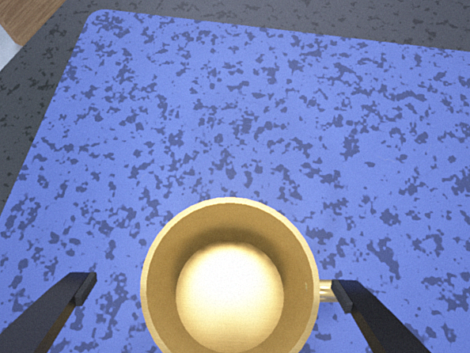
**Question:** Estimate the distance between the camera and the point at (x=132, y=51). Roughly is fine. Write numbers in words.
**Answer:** Fourteen inches

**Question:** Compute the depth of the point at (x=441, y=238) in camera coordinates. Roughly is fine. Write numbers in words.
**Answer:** Eleven inches

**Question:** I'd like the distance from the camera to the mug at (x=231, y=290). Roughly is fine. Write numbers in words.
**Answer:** Ten inches

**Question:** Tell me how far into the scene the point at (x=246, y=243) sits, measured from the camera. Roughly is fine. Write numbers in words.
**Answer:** Ten inches

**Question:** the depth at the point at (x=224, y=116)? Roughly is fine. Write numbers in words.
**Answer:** Twelve inches

